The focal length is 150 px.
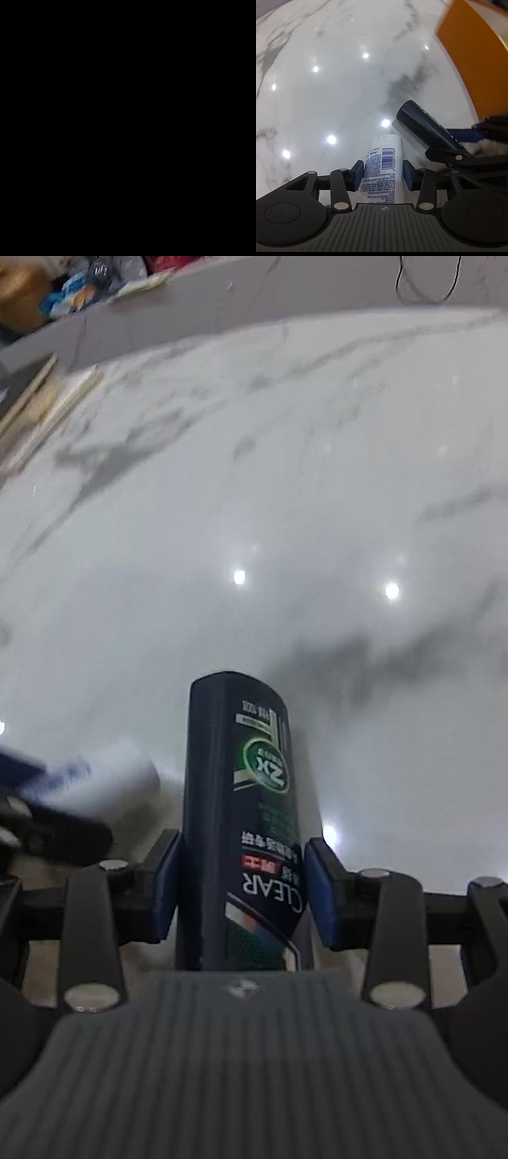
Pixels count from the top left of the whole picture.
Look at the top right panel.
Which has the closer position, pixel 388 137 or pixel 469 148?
pixel 388 137

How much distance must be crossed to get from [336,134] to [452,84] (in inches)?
8.28

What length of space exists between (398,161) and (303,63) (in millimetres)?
228

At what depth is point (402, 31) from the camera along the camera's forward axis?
0.245m

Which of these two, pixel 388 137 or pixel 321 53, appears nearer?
pixel 388 137

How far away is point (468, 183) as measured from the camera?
72 mm

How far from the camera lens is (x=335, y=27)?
9.33 inches

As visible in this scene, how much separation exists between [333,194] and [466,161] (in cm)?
10.7

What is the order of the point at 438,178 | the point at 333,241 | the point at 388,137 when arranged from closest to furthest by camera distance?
the point at 333,241 < the point at 438,178 < the point at 388,137

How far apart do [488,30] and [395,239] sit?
24.6cm

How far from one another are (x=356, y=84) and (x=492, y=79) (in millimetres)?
210

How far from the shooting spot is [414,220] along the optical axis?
50 millimetres

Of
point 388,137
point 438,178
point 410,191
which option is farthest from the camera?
point 410,191

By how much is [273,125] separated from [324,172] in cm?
11.9

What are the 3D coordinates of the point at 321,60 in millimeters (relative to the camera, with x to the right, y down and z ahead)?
(-105, -115, 218)

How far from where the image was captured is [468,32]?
16.8cm

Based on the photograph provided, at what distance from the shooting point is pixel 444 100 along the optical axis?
0.722ft

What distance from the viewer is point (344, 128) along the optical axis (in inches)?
7.78

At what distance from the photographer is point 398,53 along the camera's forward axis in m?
0.231

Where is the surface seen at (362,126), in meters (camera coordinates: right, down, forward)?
(-0.027, 0.000, 0.200)

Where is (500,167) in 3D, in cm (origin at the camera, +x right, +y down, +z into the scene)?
(9.2, 3.1, 8.1)

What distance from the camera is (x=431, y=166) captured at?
0.641ft

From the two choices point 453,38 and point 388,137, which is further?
point 453,38
